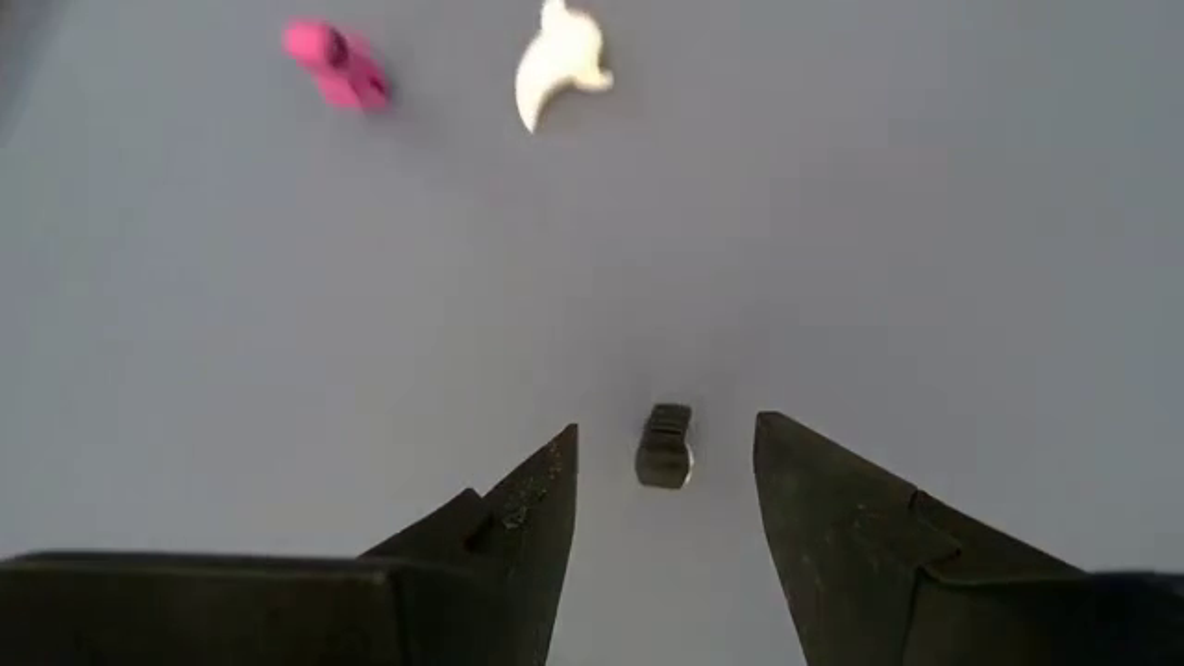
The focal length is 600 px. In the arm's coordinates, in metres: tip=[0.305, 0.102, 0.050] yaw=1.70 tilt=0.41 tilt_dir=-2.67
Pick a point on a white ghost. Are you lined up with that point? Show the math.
White ghost: pixel (561, 67)
Spot straight below the gripper: (660, 424)
Error right in the picture ≈ -0.026 m
Error up in the picture ≈ 0.095 m
Picture right, in the arm's axes = (cos(yaw), sin(yaw)) = (cos(1.70), sin(1.70)) = (-0.129, 0.992)
Picture up, in the arm's axes = (-sin(yaw), cos(yaw)) = (-0.992, -0.129)
Move = error right × picture right + error up × picture up = -0.026 × (-0.129, 0.992) + 0.095 × (-0.992, -0.129) = (-0.091, -0.038) m
Target = tip + move = (0.305, 0.102) + (-0.091, -0.038) = (0.214, 0.064) m
Length of the move = √((-0.091)² + (-0.038)²) = 0.099 m
Lined up (within 0.02 m)? 0.099 ≥ 0.02, so no
